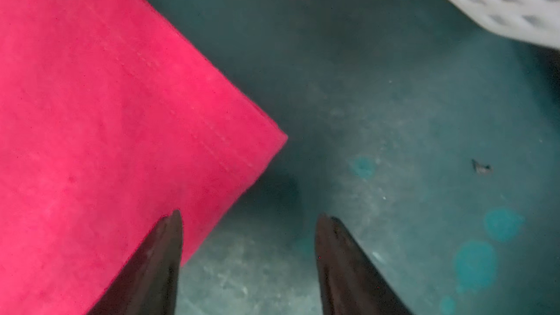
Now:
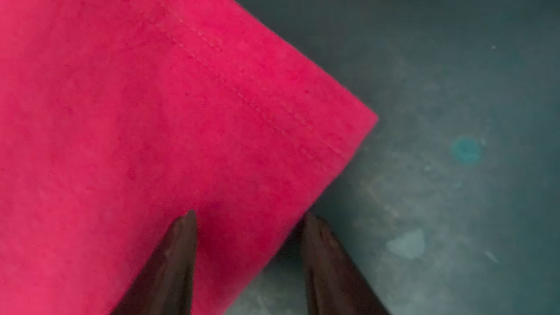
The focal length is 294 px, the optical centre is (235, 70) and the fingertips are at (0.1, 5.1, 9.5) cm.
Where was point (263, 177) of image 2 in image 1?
[187, 184]
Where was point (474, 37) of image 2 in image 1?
[374, 72]
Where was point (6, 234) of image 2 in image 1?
out of view
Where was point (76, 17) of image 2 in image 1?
[26, 31]
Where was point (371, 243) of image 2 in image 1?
[280, 243]
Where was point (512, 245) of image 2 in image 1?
[394, 247]
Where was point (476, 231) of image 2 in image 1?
[366, 234]
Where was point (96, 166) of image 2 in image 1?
[40, 168]
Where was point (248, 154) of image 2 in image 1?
[176, 164]
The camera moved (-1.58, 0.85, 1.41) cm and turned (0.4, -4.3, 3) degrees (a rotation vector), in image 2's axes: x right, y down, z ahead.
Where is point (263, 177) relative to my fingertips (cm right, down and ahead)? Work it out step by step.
Match in image 1: (187, 184)
Lens distortion: small
With the camera's turn undone = (187, 184) rotated by (-0.4, 4.3, -3) degrees = (215, 187)
Disparity in x = 215 - 263 = -48 px
Pixels from centre = 215 - 235 = -20 px
Depth = (focal length * move right - pixels from centre * move ahead) / disparity = (294 * (-1.58) - (-20) * 1.41) / (-48) = (-464.52 - (-28.2)) / (-48) = -436.32 / (-48) = 9.1 cm
Right of the camera ≈ 0.9 cm
Down from the camera ≈ 3.1 cm
Offset = (right, down, depth) - fingertips = (0.9, 3.1, 9.1) - (0.1, 5.1, 9.5) = (0.8, -2.0, -0.4) cm
Between the fingers? no
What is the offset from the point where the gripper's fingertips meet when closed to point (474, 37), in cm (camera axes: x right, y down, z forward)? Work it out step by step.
Match in image 1: (374, 72)
Lens distortion: small
With the camera's turn undone = (374, 72) rotated by (-0.4, 4.3, -3) degrees = (402, 66)
Disparity in x = 402 - 474 = -72 px
Pixels from centre = 402 - 235 = 167 px
Depth = (focal length * move right - pixels from centre * move ahead) / disparity = (294 * (-1.58) - 167 * 1.41) / (-72) = (-464.52 - 235.47) / (-72) = -699.99 / (-72) = 9.7 cm
Right of the camera = (x - centre x) * depth / focal length = (474 - 235) * 9.7 / 294 = 7.9 cm
Down from the camera = (y - centre y) * depth / focal length = (37 - 70) * 9.7 / 294 = -1.1 cm
Offset = (right, down, depth) - fingertips = (7.9, -1.1, 9.7) - (0.1, 5.1, 9.5) = (7.8, -6.2, 0.2) cm
Between the fingers? no
